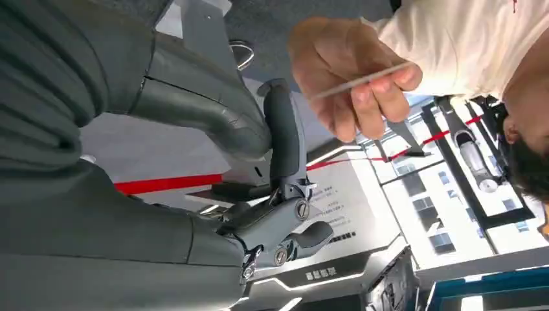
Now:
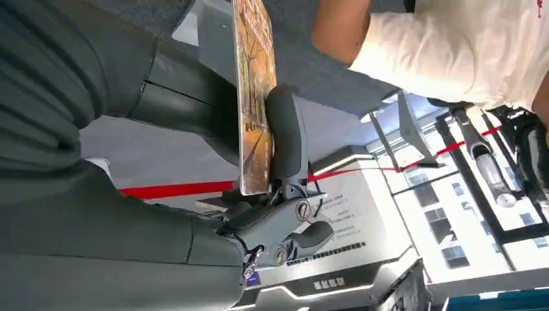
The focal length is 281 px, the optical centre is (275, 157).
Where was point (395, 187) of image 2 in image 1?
[384, 177]
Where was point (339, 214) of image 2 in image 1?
[329, 205]
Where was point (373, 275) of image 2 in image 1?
[363, 264]
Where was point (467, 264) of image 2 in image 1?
[453, 249]
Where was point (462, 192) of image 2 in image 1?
[448, 180]
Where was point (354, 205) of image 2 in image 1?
[344, 196]
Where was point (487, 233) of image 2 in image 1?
[472, 220]
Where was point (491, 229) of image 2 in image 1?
[475, 216]
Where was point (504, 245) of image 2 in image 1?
[488, 230]
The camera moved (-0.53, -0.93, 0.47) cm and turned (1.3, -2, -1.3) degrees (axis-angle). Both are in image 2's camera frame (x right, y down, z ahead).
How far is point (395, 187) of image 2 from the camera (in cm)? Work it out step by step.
In image 1: (384, 177)
Lens distortion: small
With the camera's turn undone = (384, 177) rotated by (-1.3, 2, 1.3) degrees = (395, 186)
Disparity in y = 186 - 187 = -1 px, too small to triangulate
Depth ≈ 488.0 cm
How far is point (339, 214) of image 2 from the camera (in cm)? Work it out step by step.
In image 1: (329, 205)
Lens distortion: small
With the camera's turn undone = (329, 205) rotated by (-1.3, 2, 1.3) degrees = (338, 213)
Disparity in x = 338 - 339 = -1 px, too small to triangulate
Depth ≈ 474.9 cm
